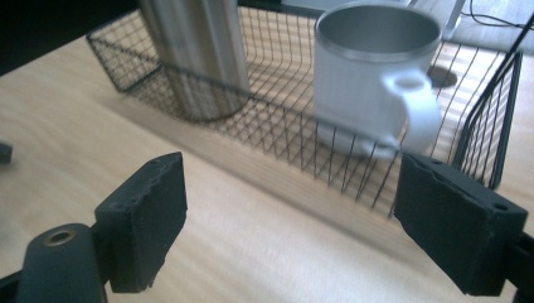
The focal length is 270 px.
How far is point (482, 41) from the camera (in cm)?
152.3
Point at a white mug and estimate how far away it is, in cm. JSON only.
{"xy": [377, 39], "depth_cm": 23.3}
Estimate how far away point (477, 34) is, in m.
1.572
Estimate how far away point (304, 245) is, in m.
0.200
